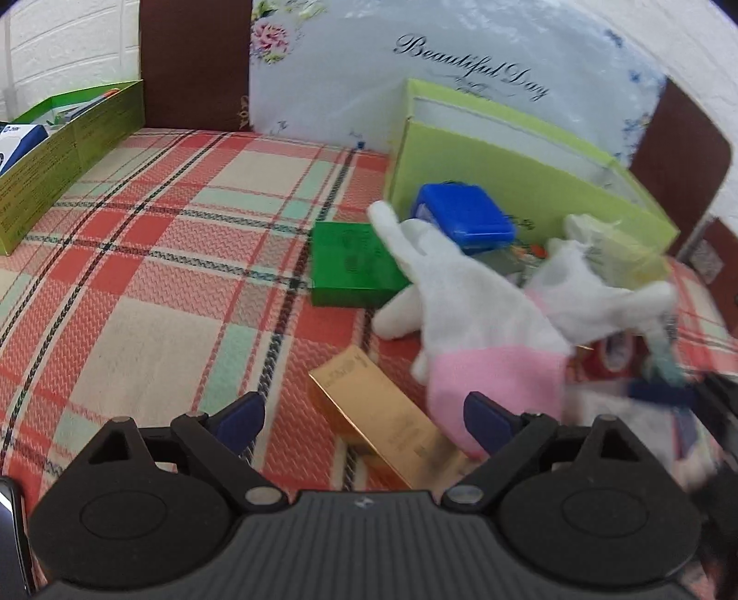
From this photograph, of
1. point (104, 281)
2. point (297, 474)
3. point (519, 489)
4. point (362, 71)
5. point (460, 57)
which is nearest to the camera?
point (519, 489)

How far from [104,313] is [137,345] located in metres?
0.039

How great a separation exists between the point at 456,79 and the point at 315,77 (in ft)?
0.508

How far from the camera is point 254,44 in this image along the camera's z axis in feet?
0.912

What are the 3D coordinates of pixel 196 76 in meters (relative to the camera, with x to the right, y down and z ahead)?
(-0.204, -0.288, 0.308)

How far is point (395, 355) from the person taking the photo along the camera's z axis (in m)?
0.202

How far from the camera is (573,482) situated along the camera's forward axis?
0.056 meters

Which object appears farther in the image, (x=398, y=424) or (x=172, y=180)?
(x=172, y=180)

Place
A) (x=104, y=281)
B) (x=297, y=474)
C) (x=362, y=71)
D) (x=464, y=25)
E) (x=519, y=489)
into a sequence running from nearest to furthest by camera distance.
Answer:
(x=519, y=489), (x=297, y=474), (x=104, y=281), (x=464, y=25), (x=362, y=71)

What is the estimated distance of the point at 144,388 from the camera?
15.7 cm

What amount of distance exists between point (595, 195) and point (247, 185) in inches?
11.71

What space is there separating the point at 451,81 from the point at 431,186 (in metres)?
0.193

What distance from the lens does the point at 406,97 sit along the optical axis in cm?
27.2

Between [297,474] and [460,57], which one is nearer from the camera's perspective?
[297,474]

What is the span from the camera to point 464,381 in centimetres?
16.2

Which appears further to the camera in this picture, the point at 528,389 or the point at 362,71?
the point at 362,71

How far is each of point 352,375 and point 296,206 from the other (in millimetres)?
168

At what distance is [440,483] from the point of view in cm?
13.7

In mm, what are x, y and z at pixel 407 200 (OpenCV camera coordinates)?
(34, -87, 256)

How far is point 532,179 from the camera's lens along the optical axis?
0.222 metres

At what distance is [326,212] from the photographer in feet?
0.891

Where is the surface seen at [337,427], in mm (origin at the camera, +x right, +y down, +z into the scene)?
(-13, 57, 162)

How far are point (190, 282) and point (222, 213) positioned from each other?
0.075 metres
